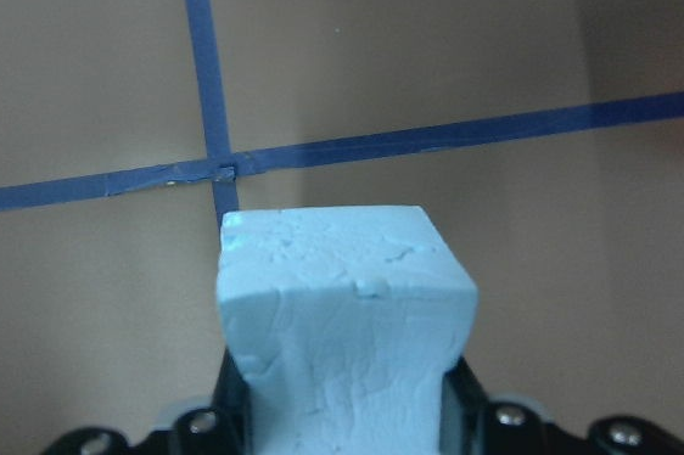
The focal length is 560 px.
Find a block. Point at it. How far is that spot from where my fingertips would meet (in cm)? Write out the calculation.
Where the fingertips would meet: at (339, 370), depth ≈ 16.0 cm
Block: at (347, 303), depth ≈ 12.5 cm
Ahead = object depth - fingertip depth = 12.5 - 16.0 = -3.5 cm
Right of the fingertips ≈ -0.1 cm
Down from the fingertips ≈ -2.8 cm
Straight-line distance = √(ahead² + right² + down²) = √((-3.5)² + (-0.1)² + (-2.8)²) = 4.5 cm
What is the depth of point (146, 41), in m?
0.231
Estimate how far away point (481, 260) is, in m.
0.233
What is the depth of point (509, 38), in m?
0.223
